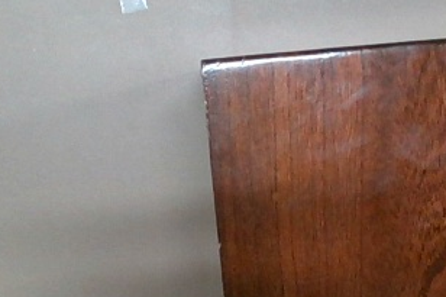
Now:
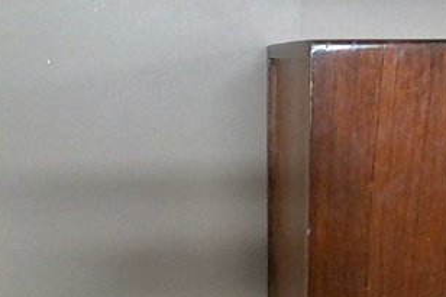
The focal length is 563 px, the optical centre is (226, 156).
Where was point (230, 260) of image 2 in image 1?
[187, 282]
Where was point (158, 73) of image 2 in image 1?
[99, 104]
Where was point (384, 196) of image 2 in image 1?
[290, 205]
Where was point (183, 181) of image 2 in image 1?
[133, 208]
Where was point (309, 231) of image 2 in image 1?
[219, 245]
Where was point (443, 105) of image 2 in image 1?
[339, 111]
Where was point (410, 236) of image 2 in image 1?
[321, 243]
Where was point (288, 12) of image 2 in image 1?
[221, 35]
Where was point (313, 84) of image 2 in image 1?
[207, 102]
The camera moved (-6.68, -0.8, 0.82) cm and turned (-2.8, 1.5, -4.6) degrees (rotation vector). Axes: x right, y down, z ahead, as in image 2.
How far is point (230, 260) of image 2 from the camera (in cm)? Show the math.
Match in image 1: (187, 282)
Lens distortion: small
Corrected for the turn = (187, 282) rotated by (2.8, -1.5, 4.6) degrees = (164, 250)
Disparity in x = 164 - 230 = -66 px
Pixels from centre = 164 - 226 = -62 px
Depth = (focal length * move right - pixels from centre * move ahead) / disparity = (563 * (-6.68) - (-62) * 0.82) / (-66) = (-3760.84 - (-50.84)) / (-66) = -3710 / (-66) = 56.2 cm
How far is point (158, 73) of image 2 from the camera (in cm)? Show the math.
Match in image 1: (99, 104)
Lens distortion: small
Corrected for the turn = (99, 104) rotated by (2.8, -1.5, 4.6) degrees = (88, 65)
Disparity in x = 88 - 158 = -70 px
Pixels from centre = 88 - 226 = -138 px
Depth = (focal length * move right - pixels from centre * move ahead) / disparity = (563 * (-6.68) - (-138) * 0.82) / (-70) = (-3760.84 - (-113.16)) / (-70) = -3647.68 / (-70) = 52.1 cm
